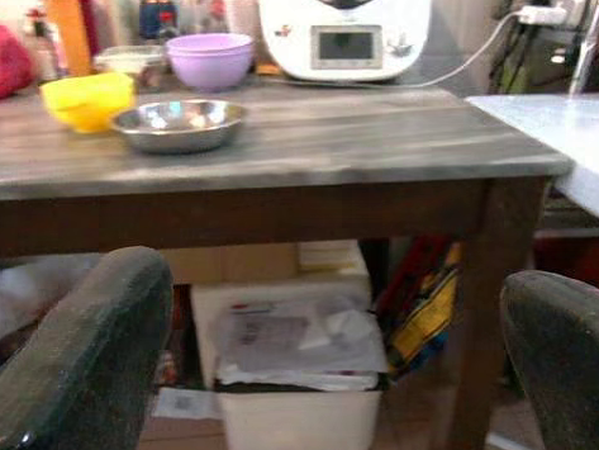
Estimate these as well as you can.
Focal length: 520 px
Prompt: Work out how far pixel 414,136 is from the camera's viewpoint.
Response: 24.2 in or so.

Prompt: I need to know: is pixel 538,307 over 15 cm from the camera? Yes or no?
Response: no

